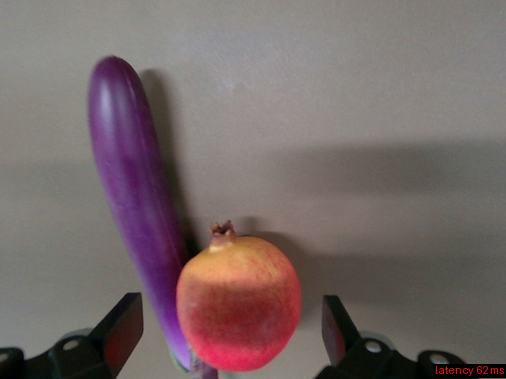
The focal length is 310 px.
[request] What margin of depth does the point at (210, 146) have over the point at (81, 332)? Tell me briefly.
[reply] It's 0.092 metres farther away.
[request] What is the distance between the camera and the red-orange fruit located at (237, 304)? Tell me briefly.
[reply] Roughly 0.158 metres from the viewpoint.
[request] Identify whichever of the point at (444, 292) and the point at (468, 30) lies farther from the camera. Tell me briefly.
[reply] My answer is the point at (444, 292).
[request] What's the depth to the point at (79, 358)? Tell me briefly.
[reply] Somewhere near 0.098 metres.
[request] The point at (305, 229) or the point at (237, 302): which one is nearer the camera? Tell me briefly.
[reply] That's the point at (237, 302).
